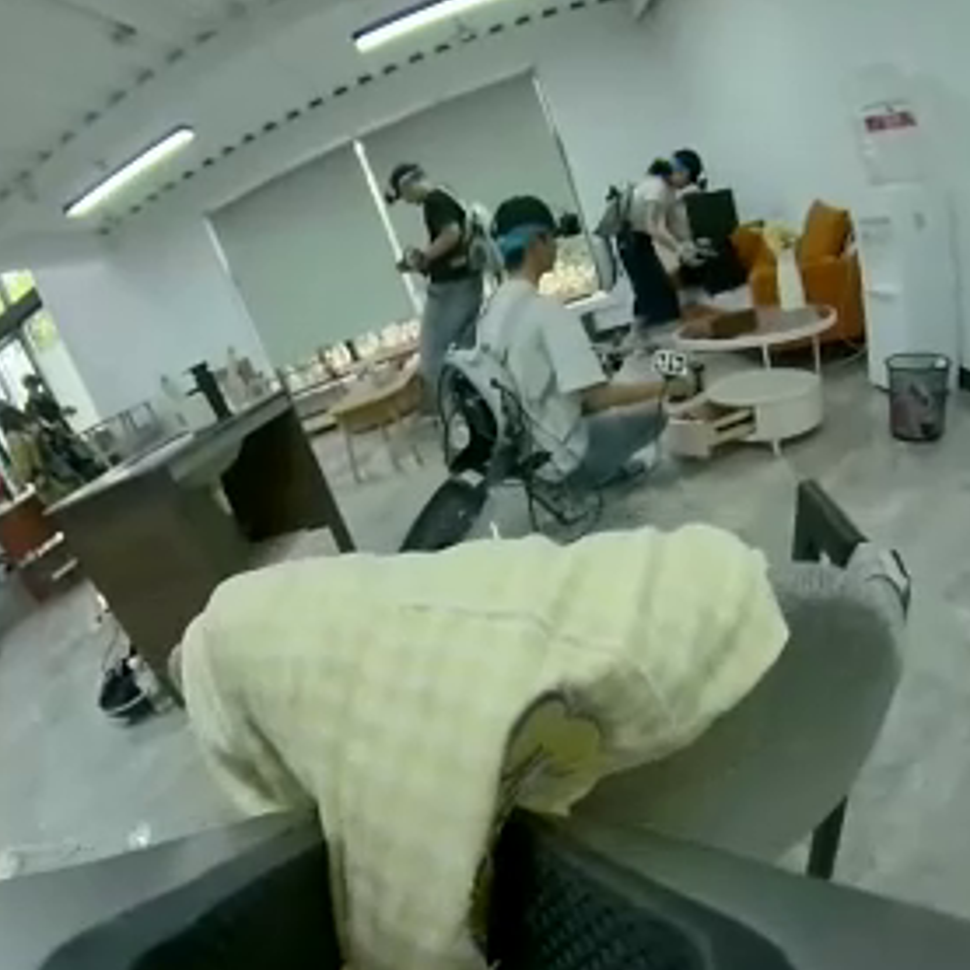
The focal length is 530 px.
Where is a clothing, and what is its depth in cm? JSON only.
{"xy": [527, 330], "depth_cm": 142.5}
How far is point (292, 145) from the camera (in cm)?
384.0
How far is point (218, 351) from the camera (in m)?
4.793
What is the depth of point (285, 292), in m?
4.542
